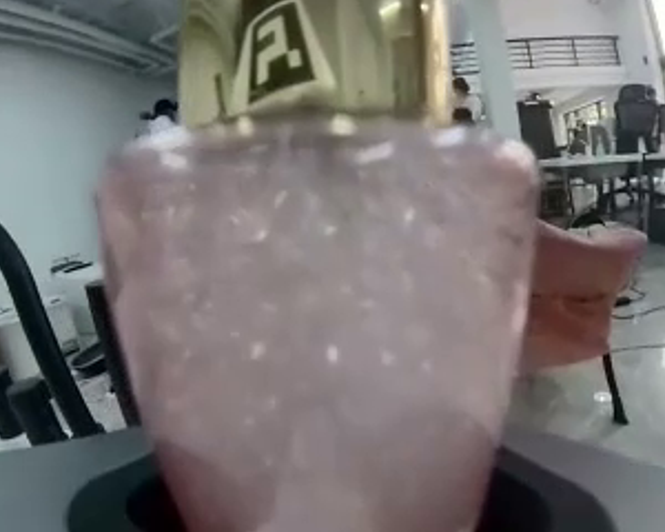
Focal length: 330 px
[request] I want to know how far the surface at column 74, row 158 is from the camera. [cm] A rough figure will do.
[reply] 269 centimetres
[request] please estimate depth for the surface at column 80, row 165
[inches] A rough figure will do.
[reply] 109 inches
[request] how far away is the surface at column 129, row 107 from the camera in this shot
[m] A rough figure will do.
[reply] 3.33 metres
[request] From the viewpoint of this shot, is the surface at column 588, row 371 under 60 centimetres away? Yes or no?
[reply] No
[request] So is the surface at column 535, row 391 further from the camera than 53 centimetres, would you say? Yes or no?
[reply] Yes
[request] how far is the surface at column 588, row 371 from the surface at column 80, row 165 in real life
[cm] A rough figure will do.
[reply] 413 centimetres
